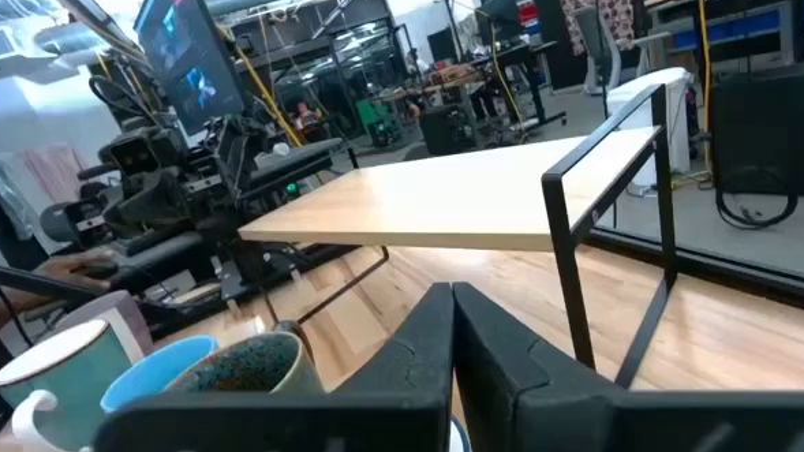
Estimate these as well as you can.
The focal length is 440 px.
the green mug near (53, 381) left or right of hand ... left
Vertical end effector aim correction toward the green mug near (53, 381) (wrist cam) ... down
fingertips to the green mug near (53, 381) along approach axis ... 21.6cm
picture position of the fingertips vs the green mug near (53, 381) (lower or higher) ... higher
